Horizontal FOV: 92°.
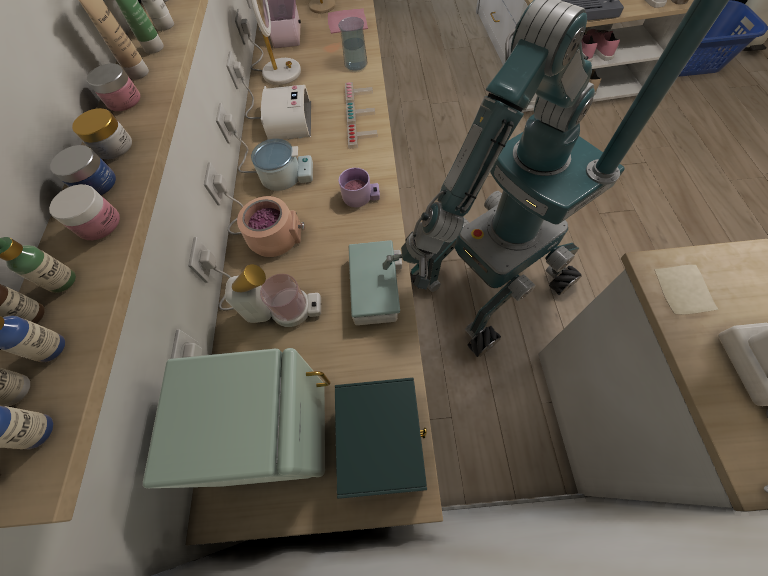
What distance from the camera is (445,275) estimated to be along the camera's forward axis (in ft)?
6.172

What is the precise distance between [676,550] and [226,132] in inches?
53.57

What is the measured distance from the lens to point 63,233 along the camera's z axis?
49.8 cm

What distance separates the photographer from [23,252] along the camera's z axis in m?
0.404

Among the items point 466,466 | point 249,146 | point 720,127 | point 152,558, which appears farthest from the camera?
point 720,127

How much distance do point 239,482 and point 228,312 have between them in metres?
0.453

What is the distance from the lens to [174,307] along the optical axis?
2.589ft

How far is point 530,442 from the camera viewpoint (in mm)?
1503

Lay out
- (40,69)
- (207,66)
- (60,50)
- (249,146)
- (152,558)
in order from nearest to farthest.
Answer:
(40,69) → (60,50) → (152,558) → (207,66) → (249,146)

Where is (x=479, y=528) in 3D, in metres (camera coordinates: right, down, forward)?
(0.215, 0.541, 0.833)

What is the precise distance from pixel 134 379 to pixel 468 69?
9.288 feet

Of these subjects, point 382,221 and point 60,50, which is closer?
point 60,50

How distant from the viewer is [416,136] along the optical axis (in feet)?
7.735

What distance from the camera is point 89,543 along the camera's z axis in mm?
524

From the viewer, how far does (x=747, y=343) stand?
807mm

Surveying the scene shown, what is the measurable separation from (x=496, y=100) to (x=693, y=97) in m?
2.669

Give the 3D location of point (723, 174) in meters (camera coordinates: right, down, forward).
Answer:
(1.906, -0.637, 2.081)

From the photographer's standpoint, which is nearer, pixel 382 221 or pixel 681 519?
pixel 681 519

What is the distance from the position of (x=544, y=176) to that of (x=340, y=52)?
0.992 metres

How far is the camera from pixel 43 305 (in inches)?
17.61

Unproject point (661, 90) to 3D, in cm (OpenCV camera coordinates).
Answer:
(60.4, -43.0, 80.6)

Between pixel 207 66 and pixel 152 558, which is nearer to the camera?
pixel 152 558

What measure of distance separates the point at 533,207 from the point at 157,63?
3.117 ft
